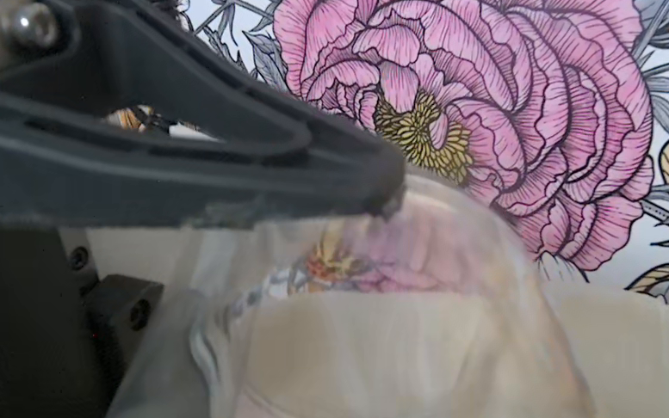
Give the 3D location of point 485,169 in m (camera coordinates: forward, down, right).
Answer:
(0.459, -0.029, 0.121)

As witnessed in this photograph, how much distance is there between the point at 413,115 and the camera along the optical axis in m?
0.483

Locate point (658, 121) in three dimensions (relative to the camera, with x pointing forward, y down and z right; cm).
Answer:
(37.0, -5.2, 21.1)

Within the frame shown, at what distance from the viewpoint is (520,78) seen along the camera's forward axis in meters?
0.417

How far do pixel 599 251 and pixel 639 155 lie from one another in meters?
0.076

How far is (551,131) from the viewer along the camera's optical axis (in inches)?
16.40

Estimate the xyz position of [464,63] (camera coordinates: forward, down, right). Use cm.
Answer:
(43.8, -10.2, 9.9)

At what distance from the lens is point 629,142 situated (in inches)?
15.15

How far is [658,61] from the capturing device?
1.174 feet

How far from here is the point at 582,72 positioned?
15.28 inches

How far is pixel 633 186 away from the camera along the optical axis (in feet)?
1.293

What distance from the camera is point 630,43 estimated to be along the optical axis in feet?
1.195

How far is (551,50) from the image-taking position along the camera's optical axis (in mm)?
396
